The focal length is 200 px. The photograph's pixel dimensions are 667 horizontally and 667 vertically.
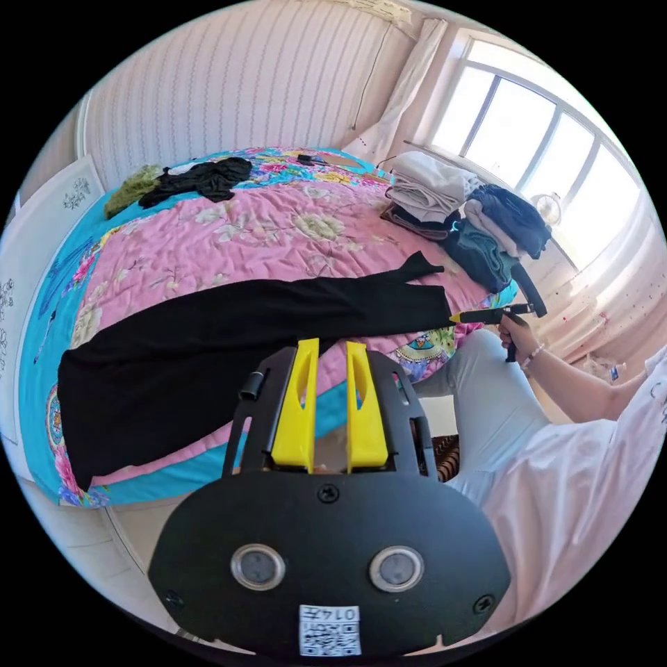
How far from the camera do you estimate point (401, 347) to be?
0.403 meters

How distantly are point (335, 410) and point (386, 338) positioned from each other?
17.6 cm

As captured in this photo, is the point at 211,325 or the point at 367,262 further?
the point at 367,262

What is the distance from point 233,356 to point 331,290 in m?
0.222

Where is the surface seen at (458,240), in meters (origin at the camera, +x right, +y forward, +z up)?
(0.441, 0.574, 0.360)

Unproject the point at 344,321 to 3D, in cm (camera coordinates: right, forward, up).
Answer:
(1.5, 37.0, 3.5)

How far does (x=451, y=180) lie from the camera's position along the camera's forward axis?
474mm

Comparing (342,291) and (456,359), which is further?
(456,359)

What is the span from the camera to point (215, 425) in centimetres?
25.4

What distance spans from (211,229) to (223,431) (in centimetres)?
54.4

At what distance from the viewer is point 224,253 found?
0.418 m

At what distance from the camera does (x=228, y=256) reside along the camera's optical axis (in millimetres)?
415

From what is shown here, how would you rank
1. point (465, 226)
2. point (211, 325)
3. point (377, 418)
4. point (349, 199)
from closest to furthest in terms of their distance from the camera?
point (377, 418), point (211, 325), point (465, 226), point (349, 199)

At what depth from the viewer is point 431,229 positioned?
0.634 meters

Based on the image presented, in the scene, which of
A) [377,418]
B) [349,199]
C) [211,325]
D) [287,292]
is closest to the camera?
[377,418]

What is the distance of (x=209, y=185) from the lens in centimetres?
58.5

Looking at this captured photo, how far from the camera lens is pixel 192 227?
44.1 centimetres

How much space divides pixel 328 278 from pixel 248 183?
747 mm

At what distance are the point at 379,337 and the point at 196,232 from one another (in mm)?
587

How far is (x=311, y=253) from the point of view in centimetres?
47.6

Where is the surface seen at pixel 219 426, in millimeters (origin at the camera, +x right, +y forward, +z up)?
(-182, 256, -134)

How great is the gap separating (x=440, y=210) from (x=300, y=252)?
20.55 inches
